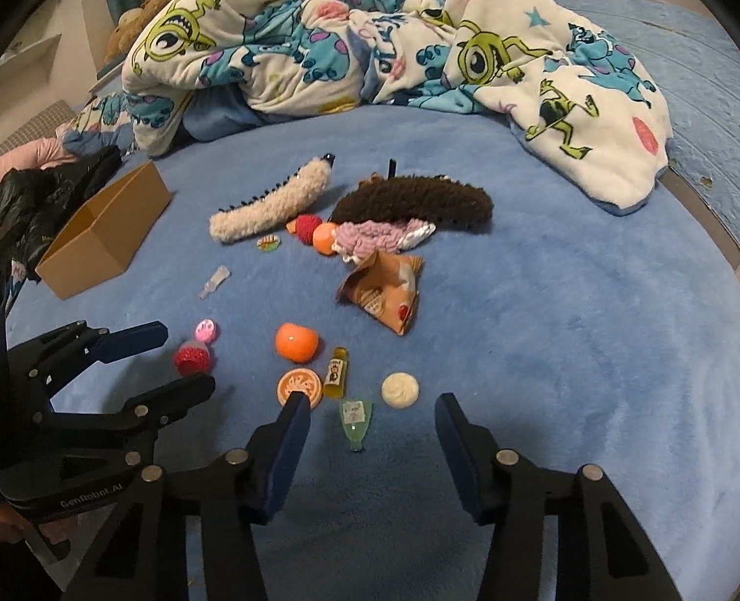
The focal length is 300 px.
The distance separating the small green bottle at (356, 419) and the cream swirl at (400, 390) is roughly 2.7 centimetres.
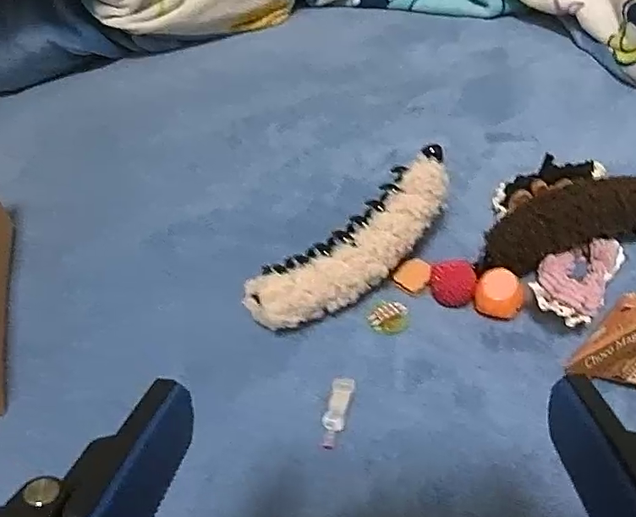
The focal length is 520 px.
The distance separating the cream fuzzy hair clip at (353, 258) and the brown snack packet at (627, 347) is roughly 13.8 centimetres.
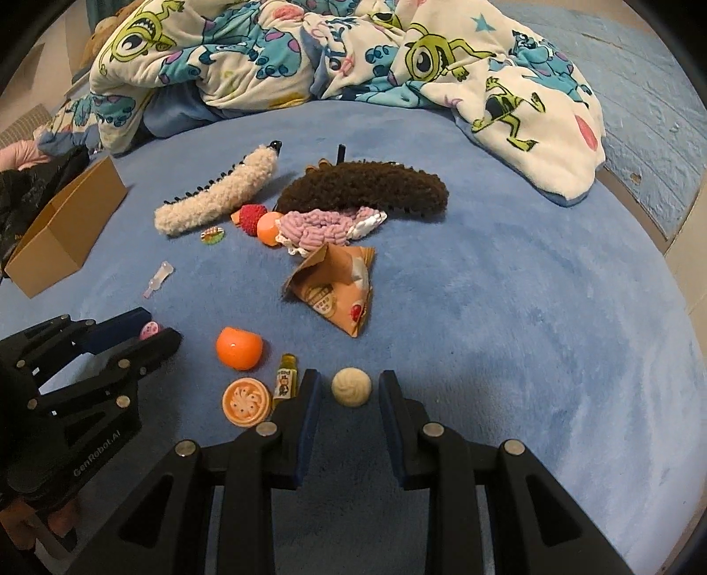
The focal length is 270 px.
The distance separating the cream swirled ball at (351, 385) and the spot at (153, 340) is roughly 11.6 centimetres.
